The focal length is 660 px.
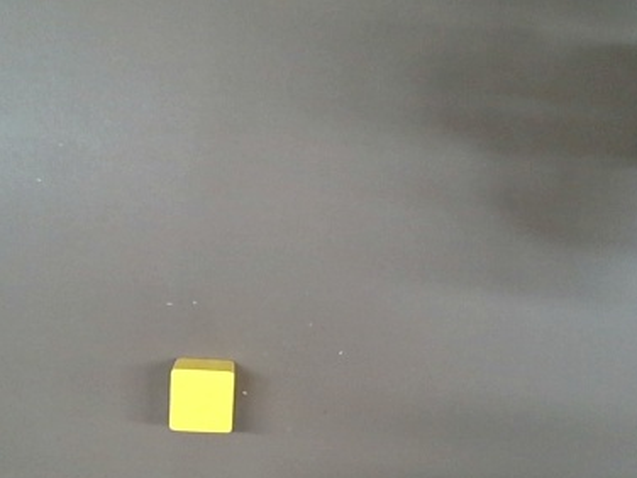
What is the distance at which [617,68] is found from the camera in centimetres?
58.4

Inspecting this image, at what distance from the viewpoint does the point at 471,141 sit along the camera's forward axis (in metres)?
0.573

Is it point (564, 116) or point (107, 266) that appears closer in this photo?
point (107, 266)

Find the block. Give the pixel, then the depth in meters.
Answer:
(200, 397), 0.498 meters

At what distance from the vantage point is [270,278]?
55.6cm

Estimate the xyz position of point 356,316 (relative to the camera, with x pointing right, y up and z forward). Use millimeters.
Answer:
(32, -66, 563)

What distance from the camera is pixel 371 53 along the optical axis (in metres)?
0.565

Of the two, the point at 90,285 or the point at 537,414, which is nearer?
the point at 90,285

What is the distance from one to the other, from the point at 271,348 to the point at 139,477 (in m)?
0.163

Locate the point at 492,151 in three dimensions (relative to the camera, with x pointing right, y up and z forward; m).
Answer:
(0.143, 0.071, 0.574)

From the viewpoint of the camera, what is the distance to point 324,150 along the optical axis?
1.841ft

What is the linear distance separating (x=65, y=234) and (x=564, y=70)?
17.31 inches

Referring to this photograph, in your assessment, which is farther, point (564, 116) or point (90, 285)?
point (564, 116)

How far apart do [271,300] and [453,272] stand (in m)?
0.156

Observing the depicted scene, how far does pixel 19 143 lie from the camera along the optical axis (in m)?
0.537

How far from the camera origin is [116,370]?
1.783 feet

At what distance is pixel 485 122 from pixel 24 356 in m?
0.439

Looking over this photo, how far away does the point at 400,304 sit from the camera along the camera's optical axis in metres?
0.567
